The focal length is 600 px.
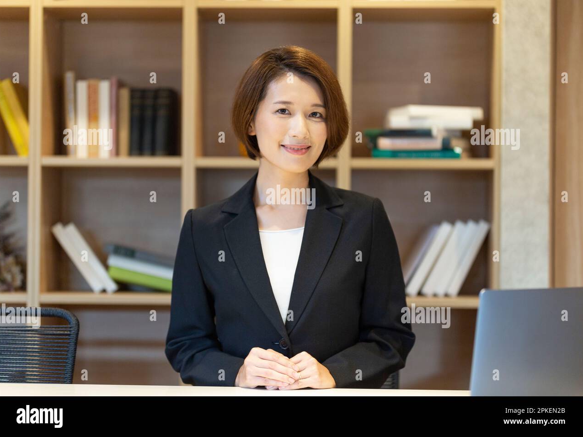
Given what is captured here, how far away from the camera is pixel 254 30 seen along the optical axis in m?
2.87

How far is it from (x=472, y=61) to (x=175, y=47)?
141cm

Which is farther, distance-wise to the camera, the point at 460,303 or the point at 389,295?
the point at 460,303

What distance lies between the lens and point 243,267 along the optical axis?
1600 millimetres

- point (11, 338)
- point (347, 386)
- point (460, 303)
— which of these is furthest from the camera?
point (460, 303)

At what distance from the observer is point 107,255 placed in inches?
114

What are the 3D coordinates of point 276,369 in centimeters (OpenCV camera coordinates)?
(-3, 34, 134)

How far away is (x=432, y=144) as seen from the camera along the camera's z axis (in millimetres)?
2573

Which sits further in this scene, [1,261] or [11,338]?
[1,261]

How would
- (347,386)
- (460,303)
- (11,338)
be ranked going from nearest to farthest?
(347,386)
(11,338)
(460,303)

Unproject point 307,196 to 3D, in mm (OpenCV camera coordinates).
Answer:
(46, -61, 1691)

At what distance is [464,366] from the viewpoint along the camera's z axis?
2.85 metres

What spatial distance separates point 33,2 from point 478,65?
2014 millimetres

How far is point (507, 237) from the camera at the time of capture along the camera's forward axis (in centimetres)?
256

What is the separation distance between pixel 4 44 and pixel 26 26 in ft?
0.45

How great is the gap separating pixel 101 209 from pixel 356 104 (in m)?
1.33

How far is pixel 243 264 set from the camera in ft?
5.26

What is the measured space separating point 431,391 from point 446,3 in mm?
1856

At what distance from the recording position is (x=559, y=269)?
2.49 meters

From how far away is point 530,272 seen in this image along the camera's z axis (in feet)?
8.33

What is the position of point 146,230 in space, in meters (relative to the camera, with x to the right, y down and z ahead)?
(-0.70, 0.06, 2.90)

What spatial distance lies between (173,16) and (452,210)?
158 centimetres
